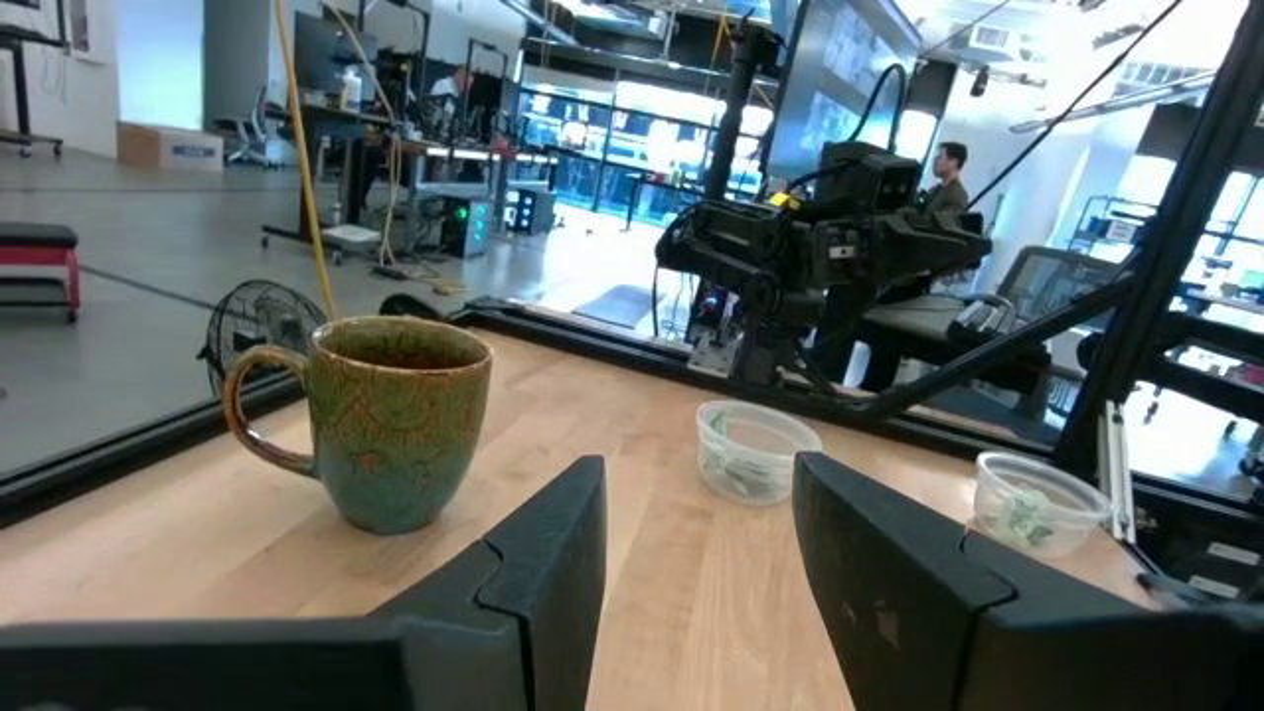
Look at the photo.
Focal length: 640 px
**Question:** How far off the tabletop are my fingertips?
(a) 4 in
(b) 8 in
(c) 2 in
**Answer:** (b)

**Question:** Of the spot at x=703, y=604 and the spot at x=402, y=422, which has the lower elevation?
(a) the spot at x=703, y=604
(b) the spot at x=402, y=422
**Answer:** (a)

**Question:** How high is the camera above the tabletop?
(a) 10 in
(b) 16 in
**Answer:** (a)

